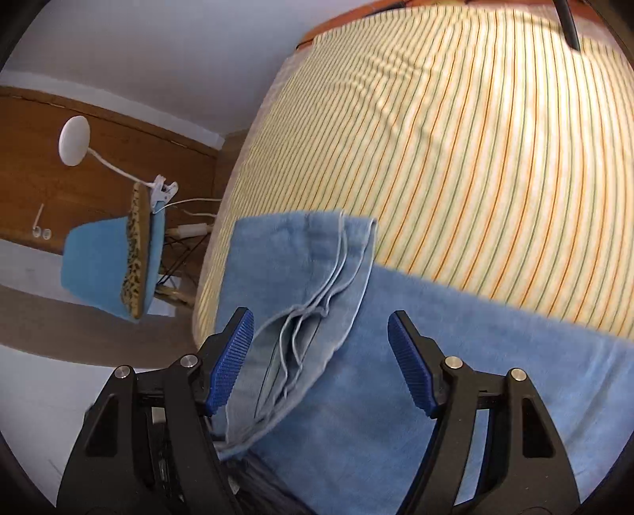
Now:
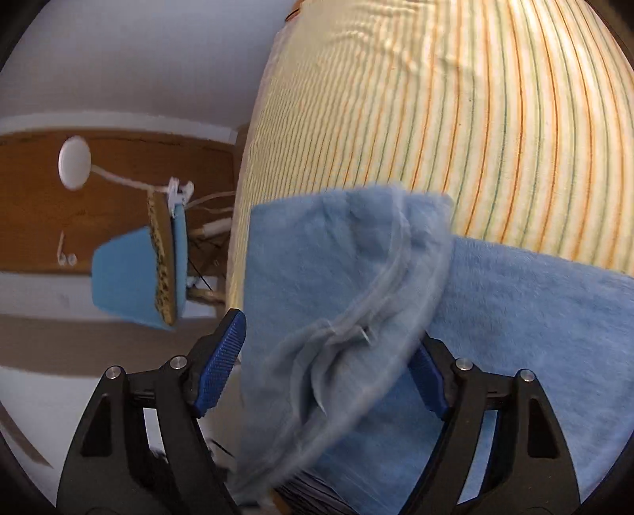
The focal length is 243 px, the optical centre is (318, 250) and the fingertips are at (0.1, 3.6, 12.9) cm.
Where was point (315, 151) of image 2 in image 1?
[300, 185]
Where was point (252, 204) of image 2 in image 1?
[236, 218]
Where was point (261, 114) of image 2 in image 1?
[257, 138]
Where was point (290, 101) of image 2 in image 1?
[286, 133]
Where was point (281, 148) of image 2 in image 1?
[270, 174]
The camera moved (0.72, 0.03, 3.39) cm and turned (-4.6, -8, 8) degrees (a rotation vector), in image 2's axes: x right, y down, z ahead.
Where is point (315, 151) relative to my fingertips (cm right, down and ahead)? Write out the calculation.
In image 1: (300, 185)
Lens distortion: too large to triangulate
Depth by eye ~ 17.5 cm
Right of the camera ~ -0.2 cm
Down from the camera ~ -7.6 cm
From the fingertips = (right, down, depth) - fingertips = (-0.2, -7.6, 17.5) - (0.1, 3.6, 12.9) = (-0.3, -11.2, 4.6) cm
Between the fingers? no
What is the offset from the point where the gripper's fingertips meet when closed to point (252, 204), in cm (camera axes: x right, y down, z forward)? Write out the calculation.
In image 1: (236, 218)
Lens distortion: too large to triangulate
Depth by eye ~ 26.6 cm
Right of the camera ~ -7.5 cm
Down from the camera ~ -5.2 cm
From the fingertips = (right, down, depth) - fingertips = (-7.5, -5.2, 26.6) - (0.1, 3.6, 12.9) = (-7.6, -8.8, 13.7) cm
Between the fingers? no
